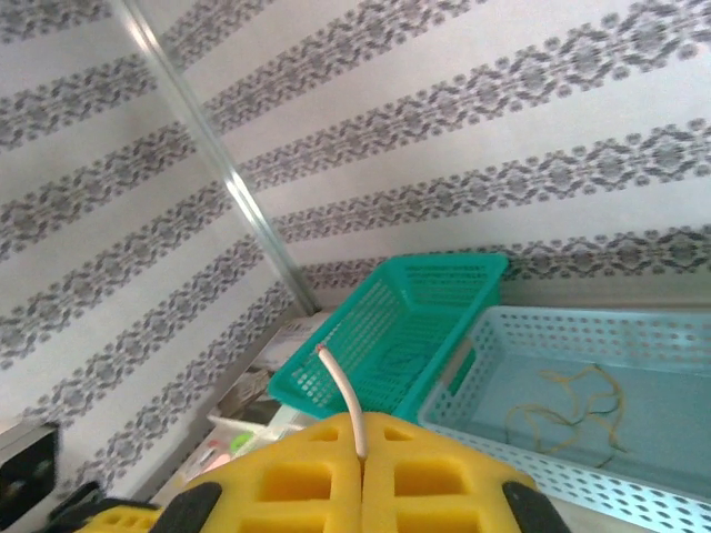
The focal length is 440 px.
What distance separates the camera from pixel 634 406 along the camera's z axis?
479 millimetres

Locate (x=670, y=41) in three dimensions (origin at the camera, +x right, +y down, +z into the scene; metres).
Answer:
(0.321, -0.235, 0.442)

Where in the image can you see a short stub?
(342, 394)

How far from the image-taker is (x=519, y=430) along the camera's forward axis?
1.710 ft

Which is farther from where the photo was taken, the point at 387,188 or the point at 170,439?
the point at 170,439

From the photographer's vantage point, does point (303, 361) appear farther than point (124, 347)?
No

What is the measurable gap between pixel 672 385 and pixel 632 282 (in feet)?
0.582

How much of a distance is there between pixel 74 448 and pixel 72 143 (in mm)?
508

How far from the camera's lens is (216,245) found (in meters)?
0.919

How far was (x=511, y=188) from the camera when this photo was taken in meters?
0.632

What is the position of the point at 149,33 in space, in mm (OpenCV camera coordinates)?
(-389, -448, 816)

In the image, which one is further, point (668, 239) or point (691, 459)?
point (668, 239)

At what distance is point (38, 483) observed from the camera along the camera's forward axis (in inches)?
9.87

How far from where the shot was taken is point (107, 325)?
758 mm

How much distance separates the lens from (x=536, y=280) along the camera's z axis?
701mm

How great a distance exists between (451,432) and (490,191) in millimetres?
358

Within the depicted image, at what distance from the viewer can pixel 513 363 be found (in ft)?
2.007

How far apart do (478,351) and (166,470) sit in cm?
63.1
